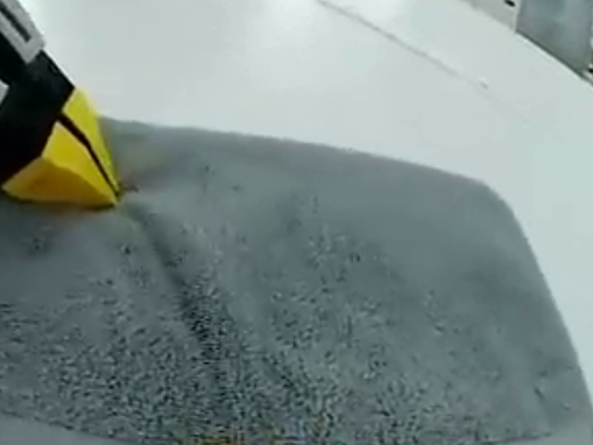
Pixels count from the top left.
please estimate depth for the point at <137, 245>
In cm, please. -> 14.8 cm
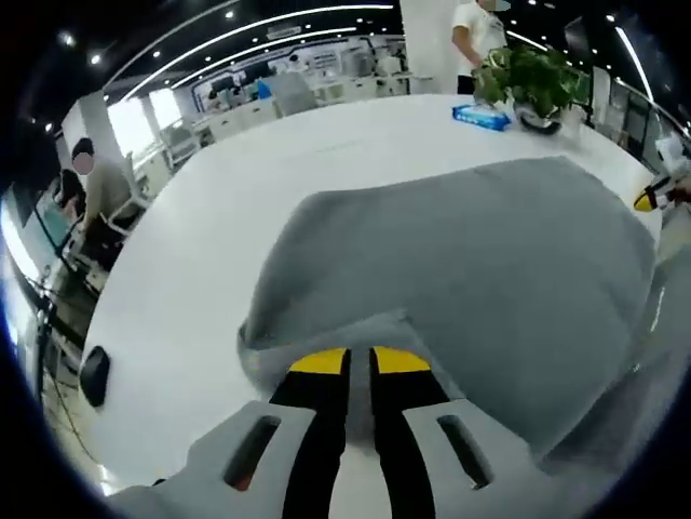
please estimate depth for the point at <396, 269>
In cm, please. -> 21.0 cm
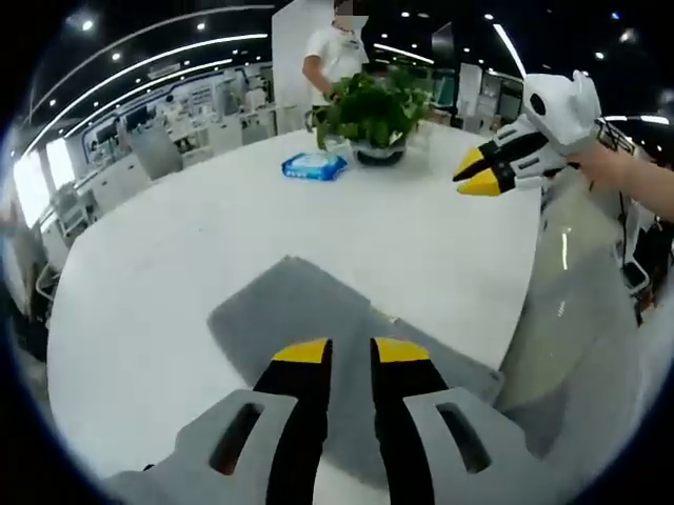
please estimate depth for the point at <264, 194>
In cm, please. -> 55.0 cm
